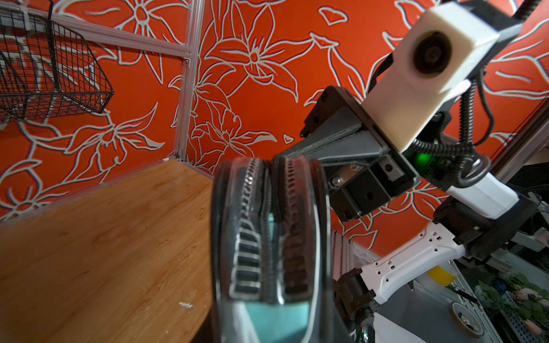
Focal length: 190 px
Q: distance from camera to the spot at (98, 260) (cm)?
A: 41.7 cm
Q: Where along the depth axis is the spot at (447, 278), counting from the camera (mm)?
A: 651 mm
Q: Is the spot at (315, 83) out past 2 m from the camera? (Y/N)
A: N
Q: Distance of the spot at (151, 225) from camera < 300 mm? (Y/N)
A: N
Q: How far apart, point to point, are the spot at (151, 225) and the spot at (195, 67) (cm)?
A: 54.4 cm
